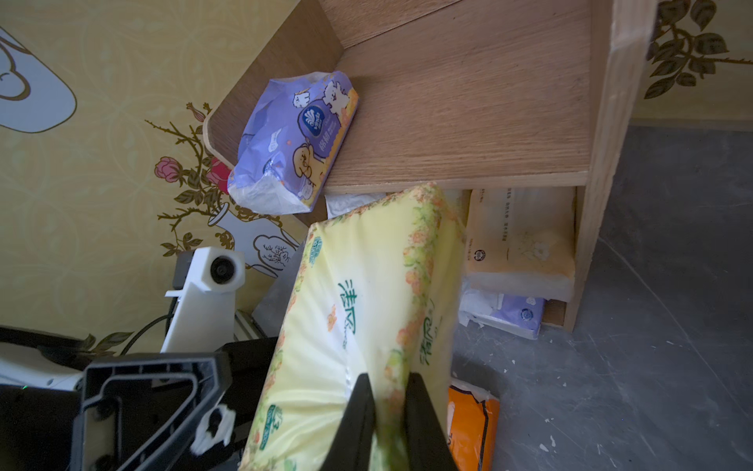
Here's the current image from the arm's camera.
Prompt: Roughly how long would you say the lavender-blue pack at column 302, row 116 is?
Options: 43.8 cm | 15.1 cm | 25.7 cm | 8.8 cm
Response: 15.1 cm

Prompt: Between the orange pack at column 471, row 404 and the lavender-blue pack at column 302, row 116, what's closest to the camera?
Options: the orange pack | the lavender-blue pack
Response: the lavender-blue pack

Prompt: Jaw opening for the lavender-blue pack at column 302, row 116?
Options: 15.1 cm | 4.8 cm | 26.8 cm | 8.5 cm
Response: 8.5 cm

